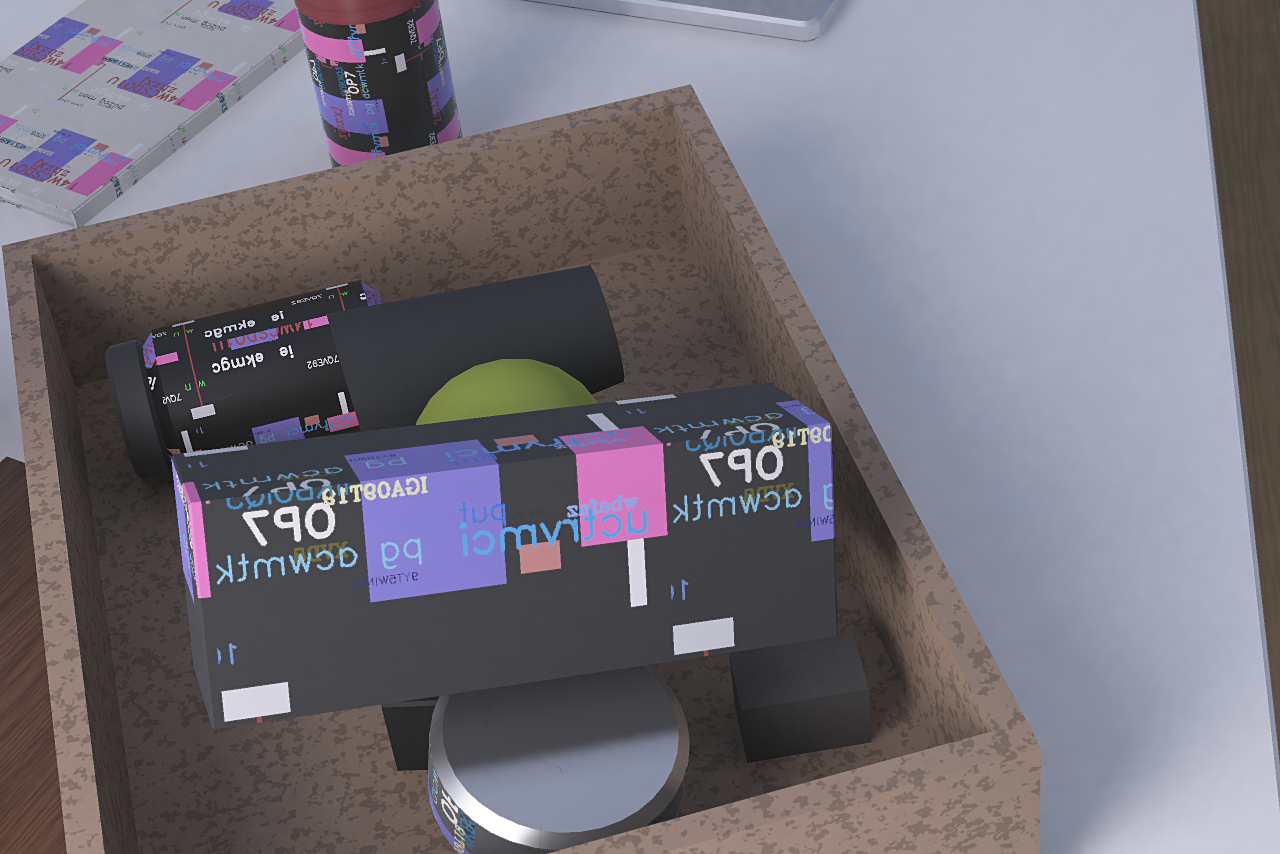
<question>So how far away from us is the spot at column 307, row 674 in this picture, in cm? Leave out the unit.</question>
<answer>74.8</answer>
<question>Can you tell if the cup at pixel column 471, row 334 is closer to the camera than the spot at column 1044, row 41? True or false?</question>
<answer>True.</answer>
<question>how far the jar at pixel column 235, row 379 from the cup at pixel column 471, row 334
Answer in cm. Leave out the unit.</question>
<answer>11.6</answer>
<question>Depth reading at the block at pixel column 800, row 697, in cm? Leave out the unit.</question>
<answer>83.5</answer>
